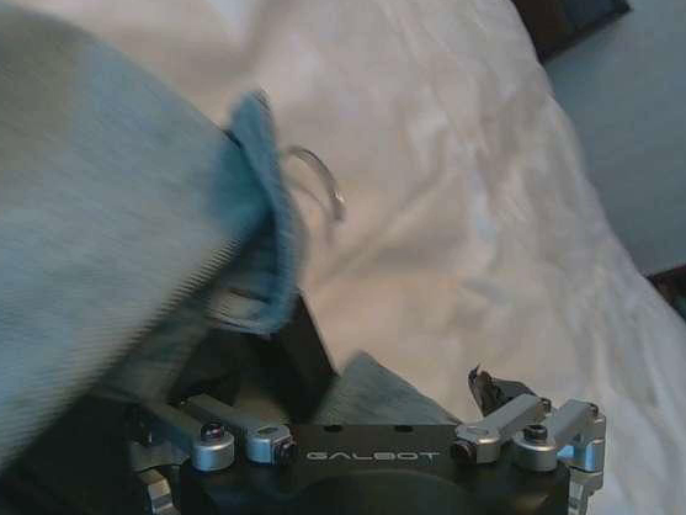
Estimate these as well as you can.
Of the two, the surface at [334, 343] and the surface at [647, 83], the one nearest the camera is the surface at [334, 343].
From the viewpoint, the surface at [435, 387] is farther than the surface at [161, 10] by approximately 9.4 cm.
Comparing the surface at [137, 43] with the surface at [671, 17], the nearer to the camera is the surface at [137, 43].
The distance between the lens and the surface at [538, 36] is 251.9 cm.
